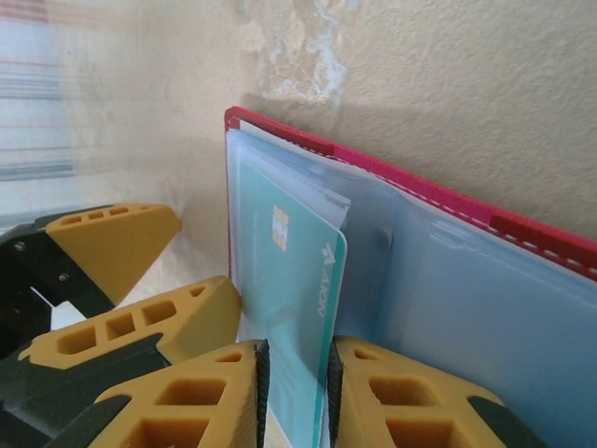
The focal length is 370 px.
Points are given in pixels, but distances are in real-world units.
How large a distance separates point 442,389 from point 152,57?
0.700ft

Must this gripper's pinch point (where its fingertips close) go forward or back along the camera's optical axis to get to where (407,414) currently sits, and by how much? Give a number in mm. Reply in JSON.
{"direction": "back", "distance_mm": 35}

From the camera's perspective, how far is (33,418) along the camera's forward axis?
90 millimetres

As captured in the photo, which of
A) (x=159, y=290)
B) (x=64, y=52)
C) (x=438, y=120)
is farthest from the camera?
(x=64, y=52)

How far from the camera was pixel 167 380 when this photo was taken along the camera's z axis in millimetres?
69

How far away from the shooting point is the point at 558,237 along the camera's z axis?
61mm

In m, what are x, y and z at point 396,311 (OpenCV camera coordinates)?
(0.024, 0.021, 0.087)

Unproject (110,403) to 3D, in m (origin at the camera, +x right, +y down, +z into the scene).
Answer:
(-0.031, 0.031, 0.061)

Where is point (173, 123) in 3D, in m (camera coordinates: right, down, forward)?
(-0.066, -0.052, 0.196)

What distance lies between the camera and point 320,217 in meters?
0.08

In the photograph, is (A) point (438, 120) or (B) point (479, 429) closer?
(B) point (479, 429)

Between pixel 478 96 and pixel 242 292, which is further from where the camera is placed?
pixel 242 292

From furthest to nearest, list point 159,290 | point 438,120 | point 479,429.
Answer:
1. point 159,290
2. point 438,120
3. point 479,429

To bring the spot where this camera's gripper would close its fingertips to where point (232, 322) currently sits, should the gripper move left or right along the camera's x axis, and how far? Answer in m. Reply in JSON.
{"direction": "left", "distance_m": 0.024}

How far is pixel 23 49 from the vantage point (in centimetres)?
51.5

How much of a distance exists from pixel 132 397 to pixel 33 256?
0.525 ft

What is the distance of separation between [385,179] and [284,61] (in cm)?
5.5

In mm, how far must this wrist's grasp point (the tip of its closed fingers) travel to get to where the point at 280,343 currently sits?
20

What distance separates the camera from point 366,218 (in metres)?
0.08

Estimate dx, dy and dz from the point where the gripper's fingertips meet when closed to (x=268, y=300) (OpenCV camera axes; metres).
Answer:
(-0.009, -0.009, 0.021)

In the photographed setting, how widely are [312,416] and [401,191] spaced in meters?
0.07

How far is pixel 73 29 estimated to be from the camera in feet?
1.19

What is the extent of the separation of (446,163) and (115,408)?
7.8 cm

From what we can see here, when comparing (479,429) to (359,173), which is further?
(359,173)

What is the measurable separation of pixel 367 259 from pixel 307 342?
0.094ft

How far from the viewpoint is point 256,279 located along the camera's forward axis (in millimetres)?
121

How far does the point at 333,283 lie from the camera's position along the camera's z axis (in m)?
0.08
